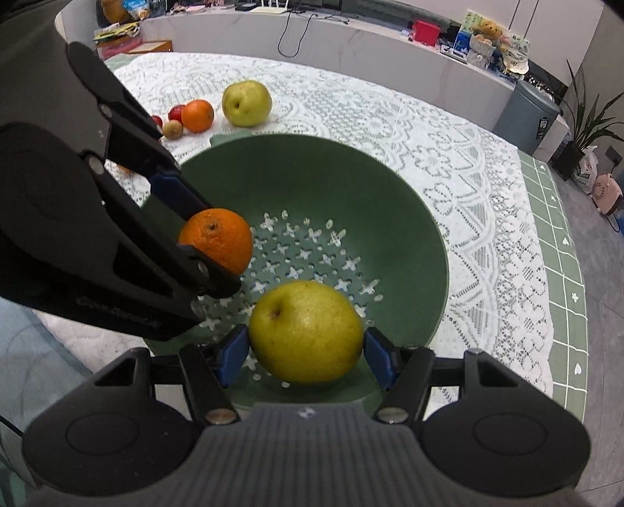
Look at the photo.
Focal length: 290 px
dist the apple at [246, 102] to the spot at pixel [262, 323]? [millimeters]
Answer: 283
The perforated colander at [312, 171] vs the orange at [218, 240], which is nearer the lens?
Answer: orange
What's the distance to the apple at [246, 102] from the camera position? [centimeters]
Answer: 30.6
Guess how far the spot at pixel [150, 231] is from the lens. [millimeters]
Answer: 88
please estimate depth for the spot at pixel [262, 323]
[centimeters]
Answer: 13.3
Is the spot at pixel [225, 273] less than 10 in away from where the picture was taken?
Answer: yes
